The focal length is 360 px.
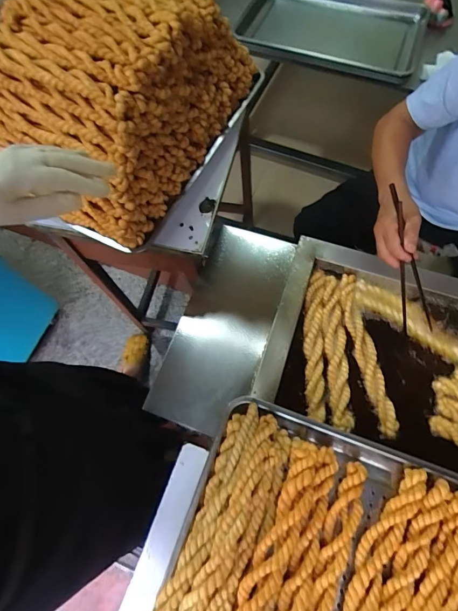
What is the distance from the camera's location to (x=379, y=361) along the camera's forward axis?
75.0 centimetres

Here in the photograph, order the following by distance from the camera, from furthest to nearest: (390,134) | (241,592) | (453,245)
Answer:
1. (453,245)
2. (390,134)
3. (241,592)

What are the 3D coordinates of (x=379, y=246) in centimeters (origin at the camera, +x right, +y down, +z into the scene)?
(27.5, -10.9, 64.6)

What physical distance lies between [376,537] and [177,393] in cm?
41.3

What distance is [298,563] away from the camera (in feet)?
1.82

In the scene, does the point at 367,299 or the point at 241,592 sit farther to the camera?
the point at 367,299

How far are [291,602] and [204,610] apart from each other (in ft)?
0.39

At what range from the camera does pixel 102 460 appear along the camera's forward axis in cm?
71.6

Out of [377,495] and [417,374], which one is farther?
[417,374]

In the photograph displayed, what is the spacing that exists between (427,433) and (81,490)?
2.083 feet

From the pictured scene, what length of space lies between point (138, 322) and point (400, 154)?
107.0 cm

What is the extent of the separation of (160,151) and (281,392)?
0.53 metres

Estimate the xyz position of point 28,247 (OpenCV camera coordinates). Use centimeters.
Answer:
(-95.4, -28.1, 175.0)

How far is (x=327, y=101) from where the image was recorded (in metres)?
1.64

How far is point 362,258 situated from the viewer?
2.685 feet

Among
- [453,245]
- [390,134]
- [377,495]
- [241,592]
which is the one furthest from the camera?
[453,245]

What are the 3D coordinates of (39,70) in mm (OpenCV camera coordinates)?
(-301, -374, 557)

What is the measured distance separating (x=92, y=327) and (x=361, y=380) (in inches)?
46.45

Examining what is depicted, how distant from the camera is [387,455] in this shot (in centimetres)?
60.3

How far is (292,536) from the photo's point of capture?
54.4 centimetres

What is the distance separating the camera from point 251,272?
86.0 cm

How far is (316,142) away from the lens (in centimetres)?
184.0
